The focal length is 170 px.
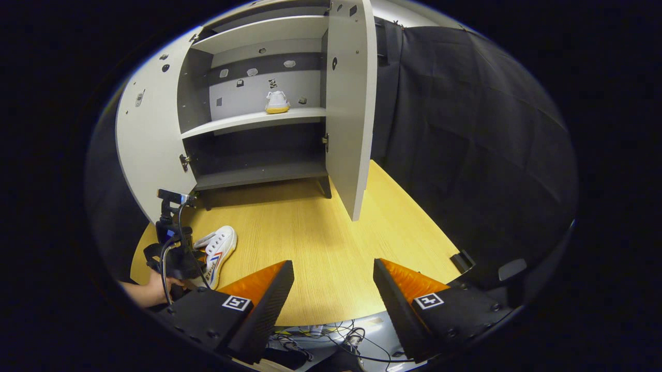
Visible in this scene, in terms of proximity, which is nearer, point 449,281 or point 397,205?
point 449,281

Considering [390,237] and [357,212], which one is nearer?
[357,212]

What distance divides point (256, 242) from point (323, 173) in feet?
1.017

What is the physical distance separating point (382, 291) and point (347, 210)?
0.813 ft

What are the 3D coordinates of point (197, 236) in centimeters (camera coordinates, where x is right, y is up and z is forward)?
(-44.5, -17.7, 39.2)

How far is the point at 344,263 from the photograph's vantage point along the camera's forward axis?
0.381m

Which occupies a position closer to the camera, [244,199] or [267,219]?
[267,219]

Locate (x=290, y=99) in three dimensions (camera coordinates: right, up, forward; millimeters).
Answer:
(-168, 434, 581)

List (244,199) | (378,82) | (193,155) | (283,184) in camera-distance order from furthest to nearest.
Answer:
(378,82)
(283,184)
(244,199)
(193,155)

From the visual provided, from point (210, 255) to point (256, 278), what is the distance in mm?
312

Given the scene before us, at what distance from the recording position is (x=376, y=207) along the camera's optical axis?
22.57 inches

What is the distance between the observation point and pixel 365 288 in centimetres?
31.6

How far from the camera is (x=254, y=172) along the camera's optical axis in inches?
19.66

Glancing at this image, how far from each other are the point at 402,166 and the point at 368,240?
2.671 ft

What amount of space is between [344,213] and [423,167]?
0.689 metres

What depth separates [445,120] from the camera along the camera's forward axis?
2.145 ft

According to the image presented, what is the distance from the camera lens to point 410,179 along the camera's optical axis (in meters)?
1.020

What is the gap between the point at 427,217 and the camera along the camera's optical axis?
0.524 metres

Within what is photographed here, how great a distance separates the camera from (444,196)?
2.604 ft

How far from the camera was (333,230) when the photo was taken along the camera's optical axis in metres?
0.479

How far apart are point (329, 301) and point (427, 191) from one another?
0.913 metres

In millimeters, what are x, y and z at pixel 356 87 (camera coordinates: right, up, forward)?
(40, 182, 206)

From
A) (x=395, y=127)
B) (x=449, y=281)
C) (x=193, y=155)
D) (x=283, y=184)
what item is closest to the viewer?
(x=449, y=281)
